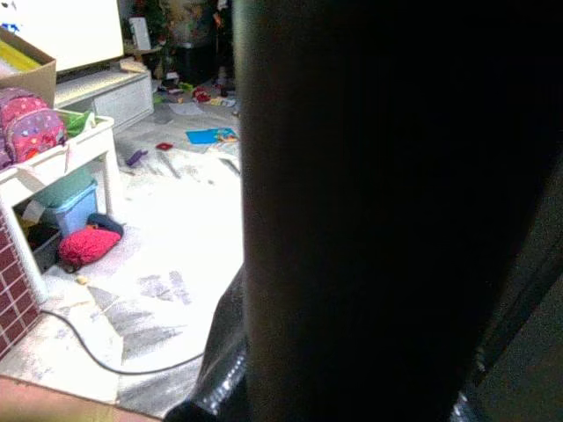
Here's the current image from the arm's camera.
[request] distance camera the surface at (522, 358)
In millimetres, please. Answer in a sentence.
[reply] Relative to the camera, the surface at (522, 358) sits at a depth of 350 mm.
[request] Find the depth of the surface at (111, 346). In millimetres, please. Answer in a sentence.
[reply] In this image, the depth of the surface at (111, 346) is roughly 810 mm.
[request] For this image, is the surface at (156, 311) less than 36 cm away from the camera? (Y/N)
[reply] N
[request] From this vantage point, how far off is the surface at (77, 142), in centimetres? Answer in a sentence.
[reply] The depth of the surface at (77, 142) is 85.6 cm.
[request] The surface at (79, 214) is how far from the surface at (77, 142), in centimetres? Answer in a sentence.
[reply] Measured point to point, the surface at (77, 142) and the surface at (79, 214) are 24.5 cm apart.
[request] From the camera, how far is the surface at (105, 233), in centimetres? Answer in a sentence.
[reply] Measured from the camera, the surface at (105, 233) is 101.1 cm away.
